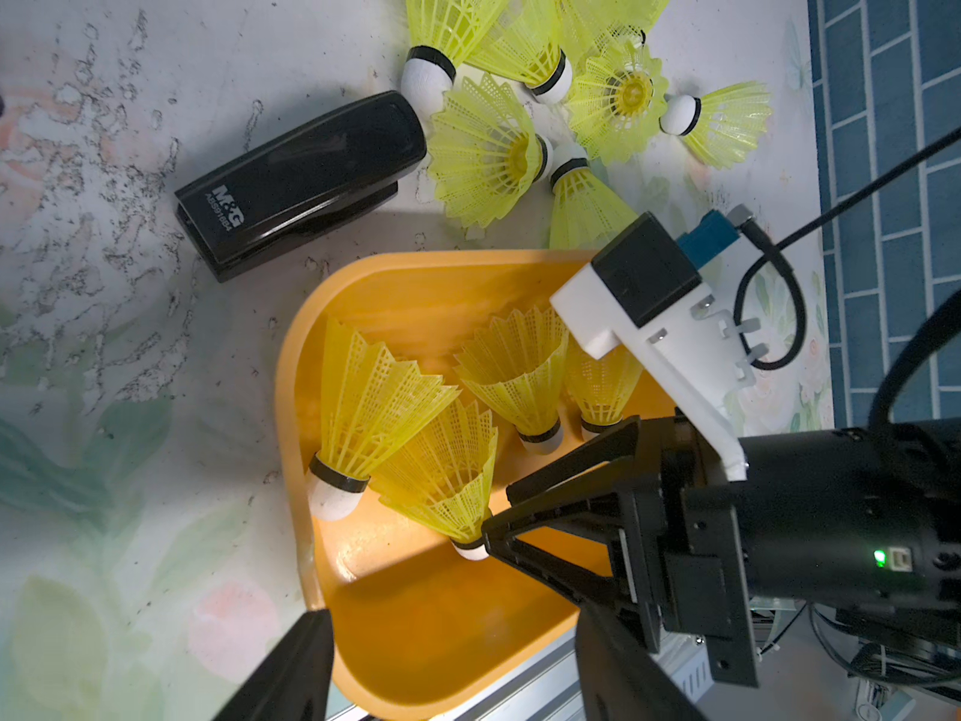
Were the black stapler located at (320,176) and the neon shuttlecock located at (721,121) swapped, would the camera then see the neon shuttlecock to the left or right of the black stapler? left
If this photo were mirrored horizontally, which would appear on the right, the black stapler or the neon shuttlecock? the black stapler
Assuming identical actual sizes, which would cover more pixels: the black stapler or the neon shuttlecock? the black stapler
